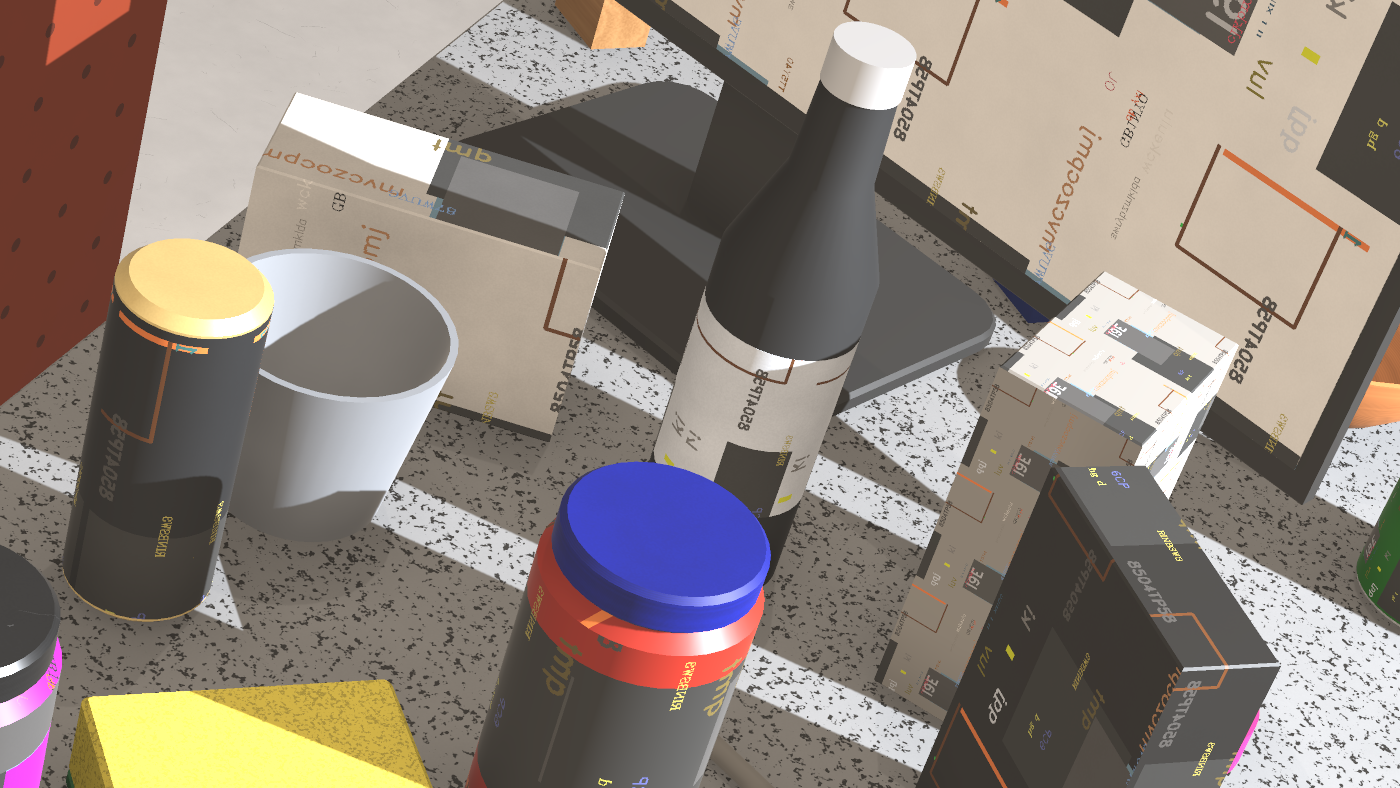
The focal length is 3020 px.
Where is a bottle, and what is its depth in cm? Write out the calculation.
Position in the image: (790, 294)
Edge pixels: (712, 266), (865, 321)
Size in pixels = √((865 - 712)² + (321 - 266)²) = 163 px
True size ≈ 5.9 cm
Depth = focal length · true size / size in pixels = 3020 · 5.9 / 163 = 109.3 cm
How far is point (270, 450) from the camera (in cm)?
108.7
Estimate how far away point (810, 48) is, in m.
1.27
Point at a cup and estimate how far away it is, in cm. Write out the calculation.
Position in the image: (338, 349)
Edge pixels: (334, 539), (356, 256)
Size in pixels = √((356 - 334)² + (539 - 256)²) = 284 px
True size ≈ 10.7 cm
Depth = focal length · true size / size in pixels = 3020 · 10.7 / 284 = 113.8 cm
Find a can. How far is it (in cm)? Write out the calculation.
Position in the image: (166, 428)
Edge pixels: (128, 620), (203, 241)
Size in pixels = √((203 - 128)² + (620 - 241)²) = 386 px
True size ≈ 13.9 cm
Depth = focal length · true size / size in pixels = 3020 · 13.9 / 386 = 108.8 cm
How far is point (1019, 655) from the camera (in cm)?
101.5
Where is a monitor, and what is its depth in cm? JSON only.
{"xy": [1045, 183], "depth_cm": 120.6}
